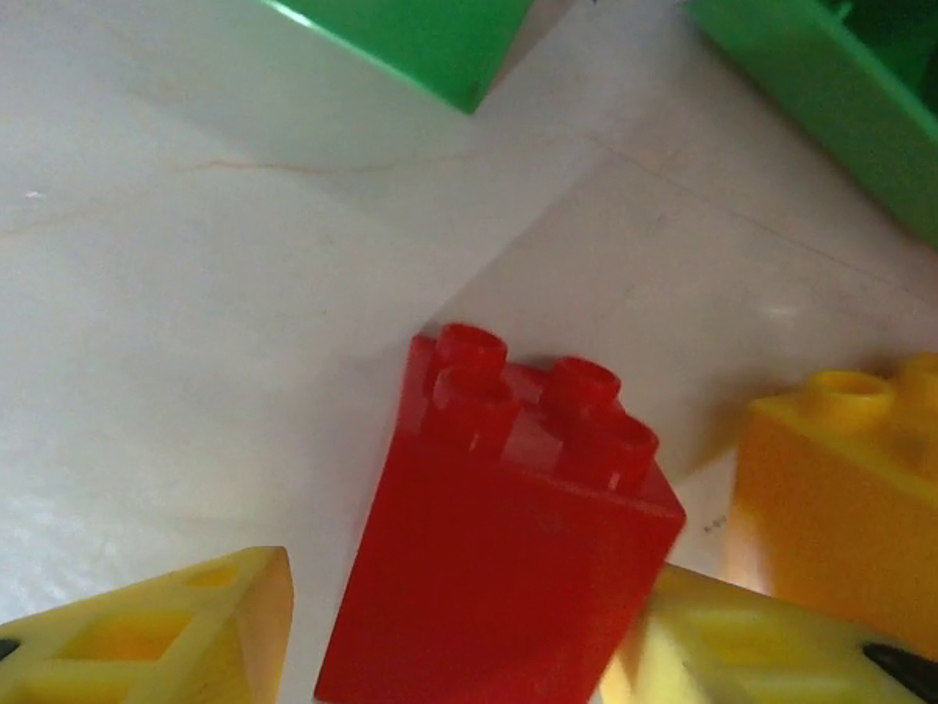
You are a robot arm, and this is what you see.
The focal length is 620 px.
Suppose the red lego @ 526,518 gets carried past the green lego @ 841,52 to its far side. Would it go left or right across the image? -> Right.
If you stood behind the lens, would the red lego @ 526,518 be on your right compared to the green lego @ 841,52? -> No.
